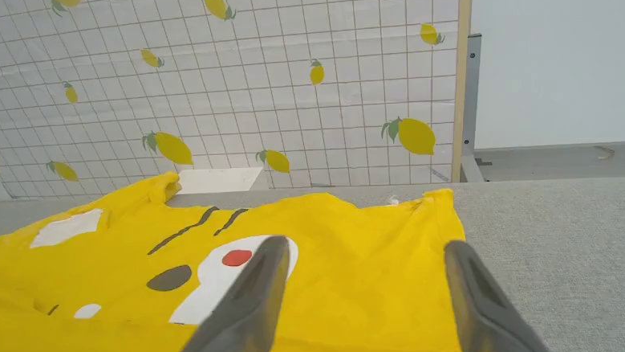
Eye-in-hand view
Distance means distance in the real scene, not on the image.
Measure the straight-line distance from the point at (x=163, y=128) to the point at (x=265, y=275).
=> Approx. 38.9 inches
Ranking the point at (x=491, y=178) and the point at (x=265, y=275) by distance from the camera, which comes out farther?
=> The point at (x=491, y=178)
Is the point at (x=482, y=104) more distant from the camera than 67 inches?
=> No
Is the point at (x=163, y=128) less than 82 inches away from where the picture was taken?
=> Yes
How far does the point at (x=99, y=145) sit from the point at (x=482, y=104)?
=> Approx. 38.7 inches
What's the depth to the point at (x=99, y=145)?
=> Approx. 42.2 inches
